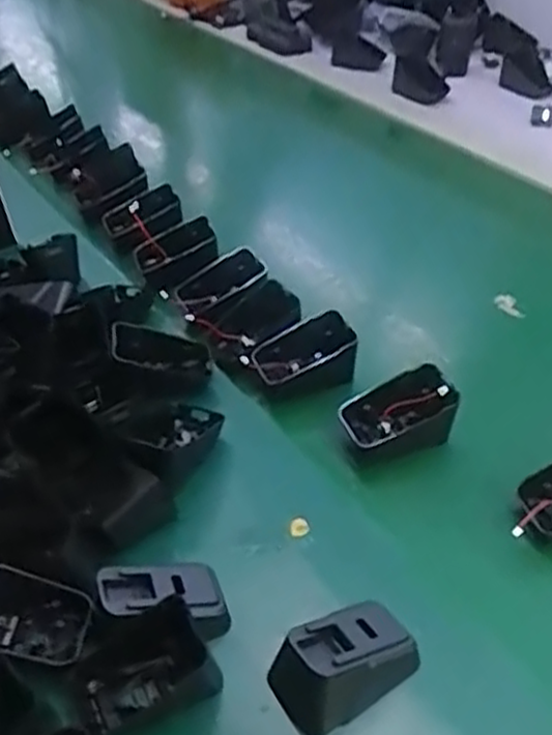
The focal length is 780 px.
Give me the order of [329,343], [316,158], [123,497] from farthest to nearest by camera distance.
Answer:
1. [316,158]
2. [329,343]
3. [123,497]

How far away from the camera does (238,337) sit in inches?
22.82

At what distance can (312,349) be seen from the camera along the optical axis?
54.6 centimetres

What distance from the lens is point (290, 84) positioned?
1.203m

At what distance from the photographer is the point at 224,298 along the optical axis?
601 mm

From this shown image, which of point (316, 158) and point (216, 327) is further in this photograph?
point (316, 158)

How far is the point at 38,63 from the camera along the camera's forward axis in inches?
46.91

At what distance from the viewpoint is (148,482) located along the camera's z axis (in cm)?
42.2

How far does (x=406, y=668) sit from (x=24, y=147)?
709mm

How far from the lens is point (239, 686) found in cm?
36.6

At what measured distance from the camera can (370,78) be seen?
1.013 meters

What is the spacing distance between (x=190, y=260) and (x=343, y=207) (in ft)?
2.867

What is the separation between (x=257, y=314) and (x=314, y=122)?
79.5 centimetres

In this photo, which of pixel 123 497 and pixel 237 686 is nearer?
pixel 237 686

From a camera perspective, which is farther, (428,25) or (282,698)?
(428,25)

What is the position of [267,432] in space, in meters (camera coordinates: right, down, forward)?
(-0.006, 0.043, 0.511)

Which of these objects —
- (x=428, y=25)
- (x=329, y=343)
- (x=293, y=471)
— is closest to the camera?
(x=293, y=471)

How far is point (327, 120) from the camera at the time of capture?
124.5 centimetres

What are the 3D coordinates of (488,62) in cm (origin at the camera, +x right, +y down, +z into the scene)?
(27.3, -39.0, 105.0)

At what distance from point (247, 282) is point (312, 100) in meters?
0.695

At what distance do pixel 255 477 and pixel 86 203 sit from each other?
1.327 ft

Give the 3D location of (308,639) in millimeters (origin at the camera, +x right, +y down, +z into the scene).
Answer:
(15, 125, 345)

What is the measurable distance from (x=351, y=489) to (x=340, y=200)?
3.515 feet
